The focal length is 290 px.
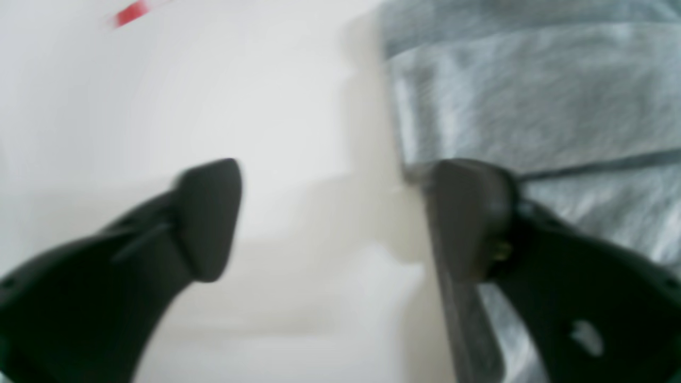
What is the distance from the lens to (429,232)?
140 millimetres

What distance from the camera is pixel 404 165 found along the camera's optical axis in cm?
13.5

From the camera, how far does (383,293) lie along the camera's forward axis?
153mm

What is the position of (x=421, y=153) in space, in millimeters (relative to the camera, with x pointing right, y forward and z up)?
(32, 122, 17)

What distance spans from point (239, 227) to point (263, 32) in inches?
4.16

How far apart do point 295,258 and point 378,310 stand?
54 mm

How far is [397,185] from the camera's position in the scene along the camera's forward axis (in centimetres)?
14.0

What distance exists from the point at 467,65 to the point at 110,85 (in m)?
0.20

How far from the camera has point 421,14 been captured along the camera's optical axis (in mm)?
123

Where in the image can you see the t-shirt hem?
(532, 96)

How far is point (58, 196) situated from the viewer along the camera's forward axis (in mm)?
206

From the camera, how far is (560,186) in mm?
108

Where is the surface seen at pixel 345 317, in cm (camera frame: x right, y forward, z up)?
(0.0, 16.2, -6.9)

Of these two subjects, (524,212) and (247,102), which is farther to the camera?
(247,102)

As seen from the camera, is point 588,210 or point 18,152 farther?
point 18,152

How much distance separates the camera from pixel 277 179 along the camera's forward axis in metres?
0.16

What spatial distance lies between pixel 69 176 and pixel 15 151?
0.186 ft
